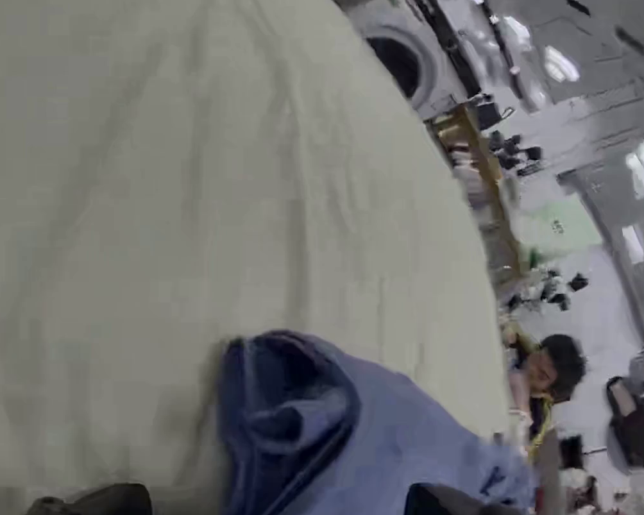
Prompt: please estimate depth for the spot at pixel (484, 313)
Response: 84 cm.

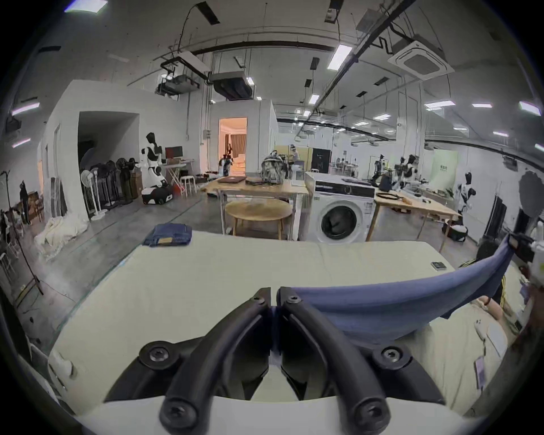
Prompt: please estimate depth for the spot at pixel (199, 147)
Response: 506 cm.

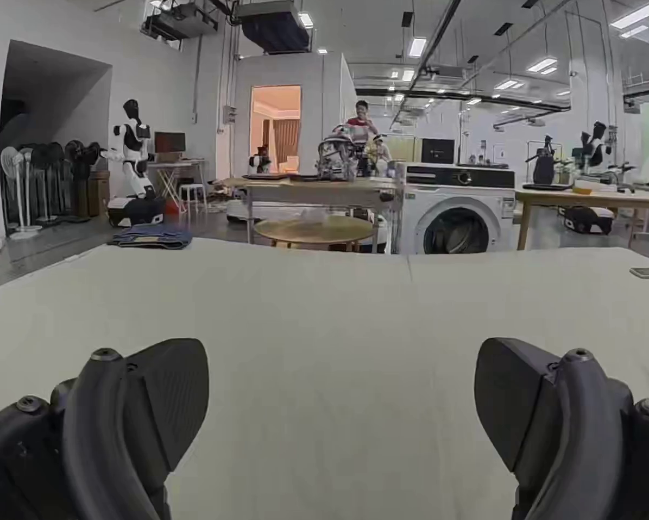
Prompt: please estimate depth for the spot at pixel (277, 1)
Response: 396 cm.

